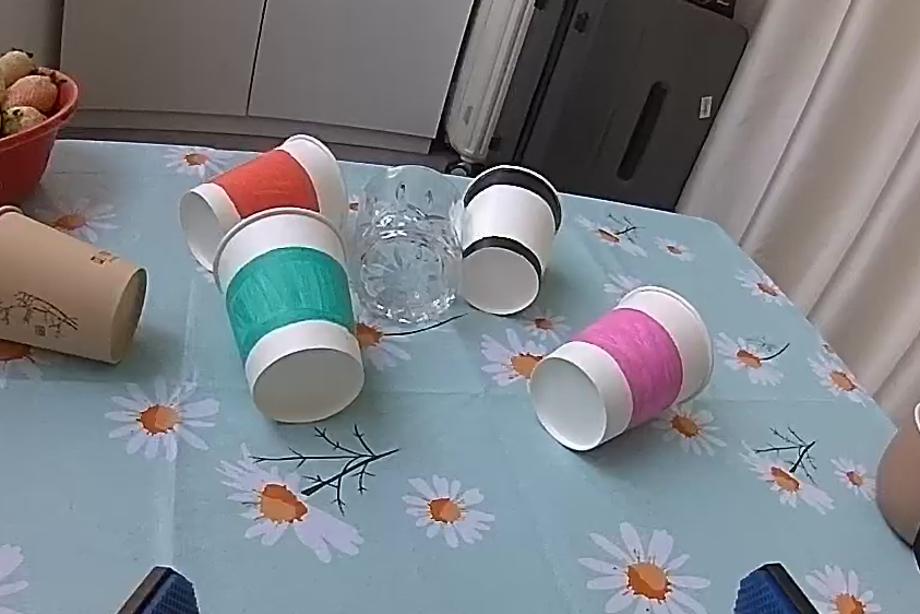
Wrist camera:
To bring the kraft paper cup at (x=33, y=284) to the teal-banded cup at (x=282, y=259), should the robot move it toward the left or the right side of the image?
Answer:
right
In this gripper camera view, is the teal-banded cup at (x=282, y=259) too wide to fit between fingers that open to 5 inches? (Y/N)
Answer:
N
